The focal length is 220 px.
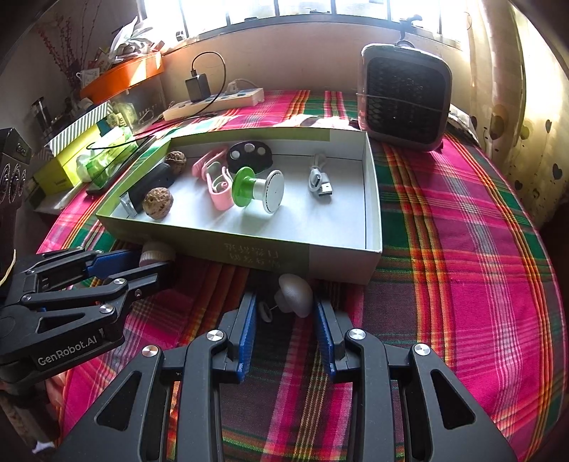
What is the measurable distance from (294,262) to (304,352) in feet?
0.170

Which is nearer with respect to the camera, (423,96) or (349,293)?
(349,293)

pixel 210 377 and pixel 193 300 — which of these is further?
pixel 193 300

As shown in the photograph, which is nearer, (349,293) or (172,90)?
(349,293)

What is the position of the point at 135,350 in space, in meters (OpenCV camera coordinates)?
(-0.101, 0.077, 0.111)

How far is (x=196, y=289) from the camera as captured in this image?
139 mm

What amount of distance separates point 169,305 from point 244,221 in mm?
87

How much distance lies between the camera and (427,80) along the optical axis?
5.96 inches

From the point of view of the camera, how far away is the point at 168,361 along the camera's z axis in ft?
0.212

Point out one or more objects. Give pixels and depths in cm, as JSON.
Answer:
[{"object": "grey knob", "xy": [294, 294], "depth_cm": 10.7}]

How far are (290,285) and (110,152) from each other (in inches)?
17.38

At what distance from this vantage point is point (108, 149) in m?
0.304

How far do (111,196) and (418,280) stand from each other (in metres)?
0.277

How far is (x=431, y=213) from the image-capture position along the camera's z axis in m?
0.161

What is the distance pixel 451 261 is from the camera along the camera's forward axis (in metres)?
0.129

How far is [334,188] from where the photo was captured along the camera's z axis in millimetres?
187

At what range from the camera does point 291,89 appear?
478 mm

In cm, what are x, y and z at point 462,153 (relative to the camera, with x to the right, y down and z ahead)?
(27.6, -13.1, 23.3)
